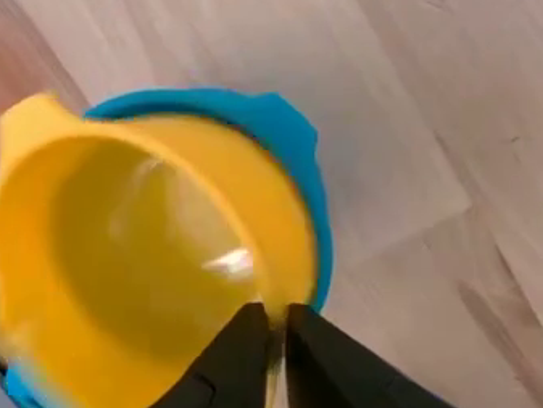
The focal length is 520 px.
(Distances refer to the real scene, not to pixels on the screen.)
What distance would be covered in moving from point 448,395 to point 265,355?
0.478ft

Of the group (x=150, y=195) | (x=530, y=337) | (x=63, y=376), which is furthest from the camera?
(x=530, y=337)

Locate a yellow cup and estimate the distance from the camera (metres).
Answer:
(134,273), 0.147 metres

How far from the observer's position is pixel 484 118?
168 mm

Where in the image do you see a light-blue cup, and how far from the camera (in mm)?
[276,142], 121 mm

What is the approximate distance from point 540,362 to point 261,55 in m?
0.143

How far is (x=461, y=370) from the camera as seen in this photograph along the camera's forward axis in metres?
0.195

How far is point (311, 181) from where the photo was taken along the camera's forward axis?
0.125 m

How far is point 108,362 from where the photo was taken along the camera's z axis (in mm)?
135

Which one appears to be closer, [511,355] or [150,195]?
[150,195]

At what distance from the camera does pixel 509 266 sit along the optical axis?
7.12 inches

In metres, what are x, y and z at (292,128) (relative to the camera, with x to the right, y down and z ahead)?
(0.004, -0.017, 0.122)

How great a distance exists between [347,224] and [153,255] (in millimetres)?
70

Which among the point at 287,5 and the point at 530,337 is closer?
the point at 287,5

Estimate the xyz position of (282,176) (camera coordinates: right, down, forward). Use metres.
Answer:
(0.002, -0.006, 0.122)

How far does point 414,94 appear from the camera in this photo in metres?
0.169

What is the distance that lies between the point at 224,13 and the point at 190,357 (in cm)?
10.7

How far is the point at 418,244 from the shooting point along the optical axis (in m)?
0.183

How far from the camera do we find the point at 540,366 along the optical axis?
190 mm
